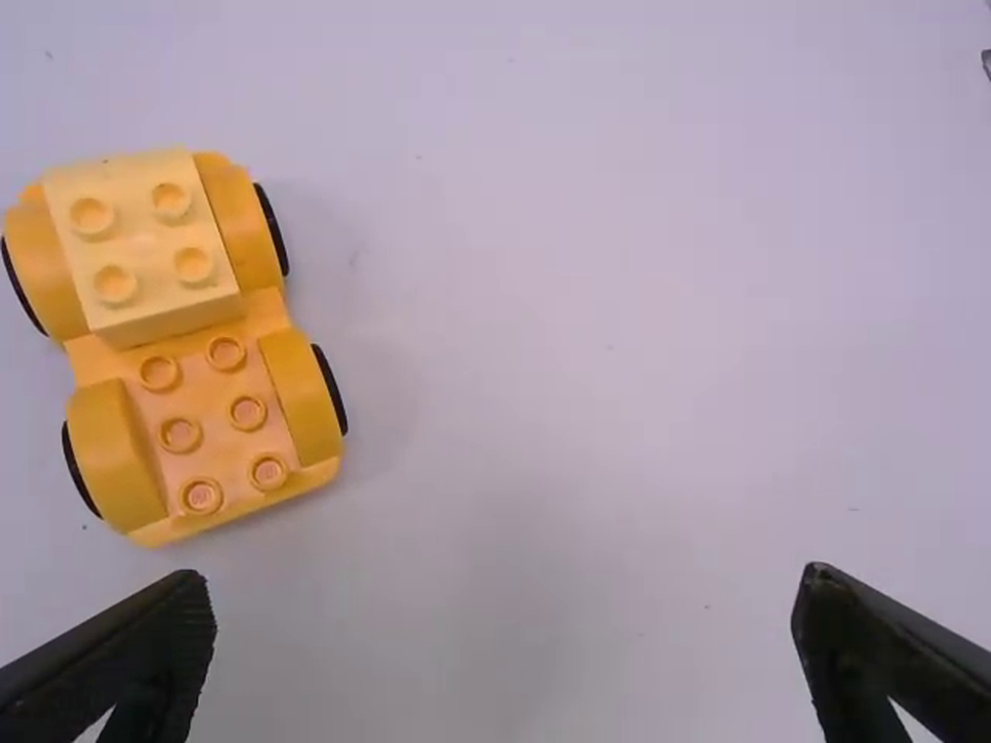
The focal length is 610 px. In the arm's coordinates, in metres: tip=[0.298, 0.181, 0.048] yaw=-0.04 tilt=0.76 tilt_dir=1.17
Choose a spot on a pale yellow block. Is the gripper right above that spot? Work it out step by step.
Pale yellow block: at (140, 236)
Where the gripper would land: (408, 569)
Error right in the image ≈ -0.069 m
Error up in the image ≈ 0.074 m
Image right, in the arm's axes = (cos(yaw), sin(yaw)) = (cos(-0.04), sin(-0.04)) = (0.999, -0.040)
Image up, in the arm's axes = (-sin(yaw), cos(yaw)) = (0.040, 0.999)
Move = error right × image right + error up × image up = -0.069 × (0.999, -0.040) + 0.074 × (0.040, 0.999) = (-0.066, 0.077) m
New position = tip + move = (0.298, 0.181) + (-0.066, 0.077) = (0.232, 0.258) m
Distance to move = √((-0.066)² + 0.077²) = 0.101 m
Lined up (within 0.02 m)? 0.101 ≥ 0.02, so no
